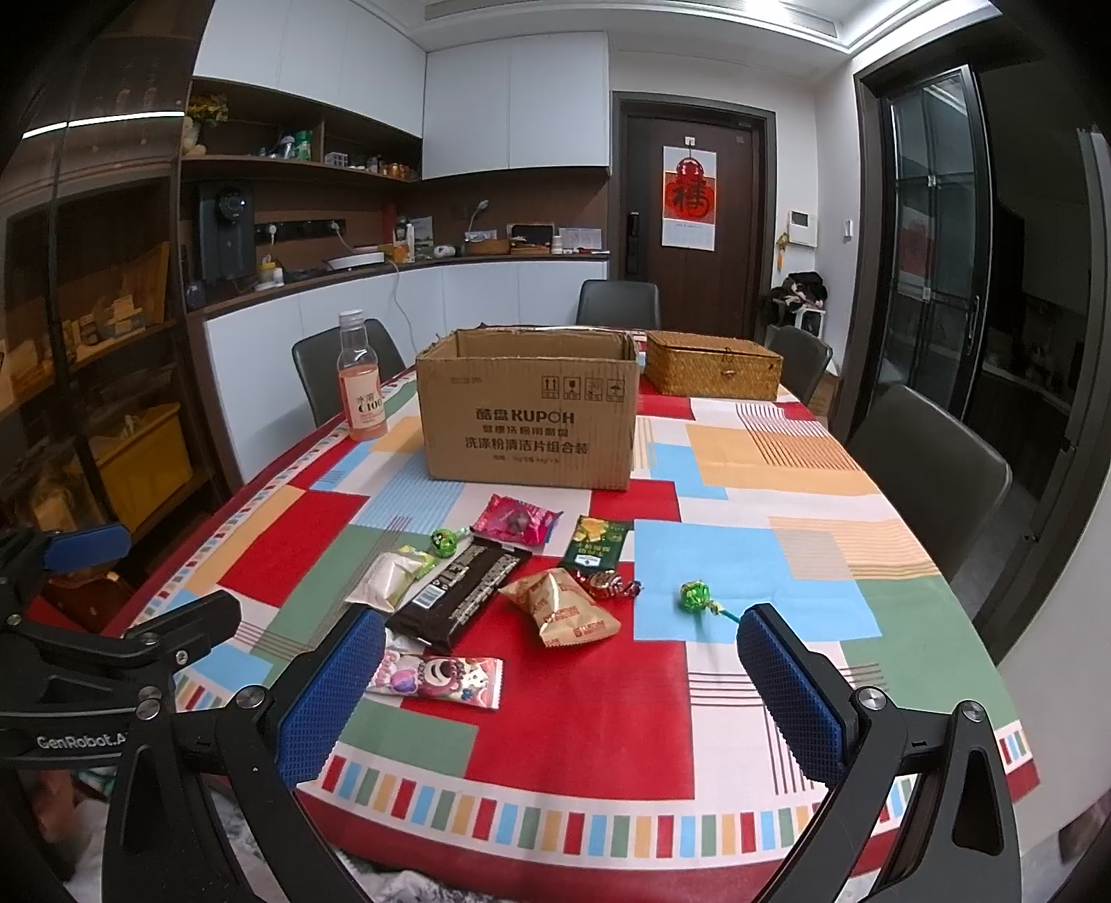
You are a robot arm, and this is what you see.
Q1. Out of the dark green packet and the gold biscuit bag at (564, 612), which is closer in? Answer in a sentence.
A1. The closer one is the gold biscuit bag.

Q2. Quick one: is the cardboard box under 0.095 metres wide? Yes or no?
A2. No

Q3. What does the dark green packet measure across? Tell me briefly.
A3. About 0.047 metres, judging by the image.

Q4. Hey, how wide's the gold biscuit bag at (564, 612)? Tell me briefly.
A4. Looks like 0.063 metres.

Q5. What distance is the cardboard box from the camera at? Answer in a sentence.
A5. That's 0.430 metres.

